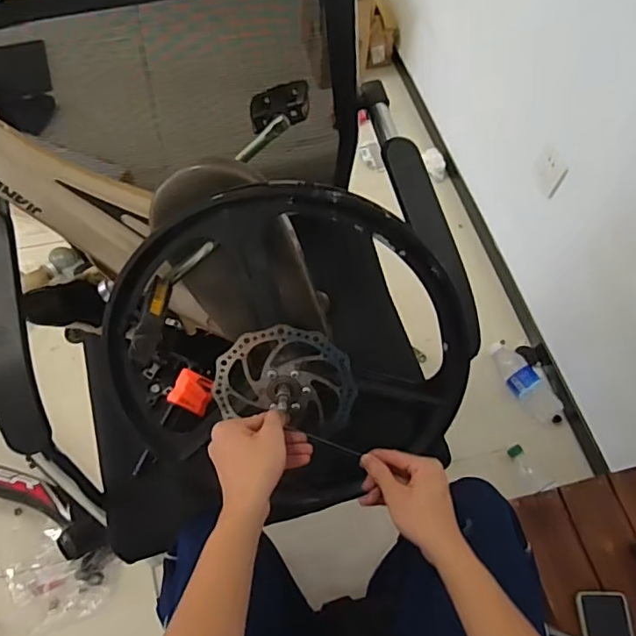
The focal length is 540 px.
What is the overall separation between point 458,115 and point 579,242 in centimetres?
56.0

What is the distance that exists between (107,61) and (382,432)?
1.619 meters

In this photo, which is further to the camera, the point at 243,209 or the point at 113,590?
the point at 113,590

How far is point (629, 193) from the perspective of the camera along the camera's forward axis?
3.173 ft

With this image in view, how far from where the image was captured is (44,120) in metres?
1.624

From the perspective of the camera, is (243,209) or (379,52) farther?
(379,52)

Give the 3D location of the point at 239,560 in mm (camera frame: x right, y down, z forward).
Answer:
(-64, 197, 422)

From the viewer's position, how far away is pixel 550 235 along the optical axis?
45.79 inches

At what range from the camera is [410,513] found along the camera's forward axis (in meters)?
0.529

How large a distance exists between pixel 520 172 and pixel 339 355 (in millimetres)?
866

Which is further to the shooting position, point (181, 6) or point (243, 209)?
point (181, 6)

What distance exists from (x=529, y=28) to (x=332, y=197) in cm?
87.1

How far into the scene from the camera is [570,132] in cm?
106.5

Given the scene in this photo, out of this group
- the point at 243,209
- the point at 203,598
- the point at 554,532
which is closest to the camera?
the point at 203,598

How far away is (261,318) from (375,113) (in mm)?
326

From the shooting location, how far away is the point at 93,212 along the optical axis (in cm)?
60.6

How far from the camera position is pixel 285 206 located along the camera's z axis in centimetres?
54.3

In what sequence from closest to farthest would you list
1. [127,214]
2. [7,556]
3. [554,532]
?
[127,214]
[554,532]
[7,556]

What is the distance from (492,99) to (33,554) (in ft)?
4.597

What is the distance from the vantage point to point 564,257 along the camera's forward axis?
44.93 inches

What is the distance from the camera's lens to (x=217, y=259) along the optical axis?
59.0 cm

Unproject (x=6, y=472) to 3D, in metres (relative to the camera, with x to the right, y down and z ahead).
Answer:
(-0.622, 0.309, 1.046)

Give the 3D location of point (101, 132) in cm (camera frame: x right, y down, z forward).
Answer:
(-68.2, -57.9, 170.8)
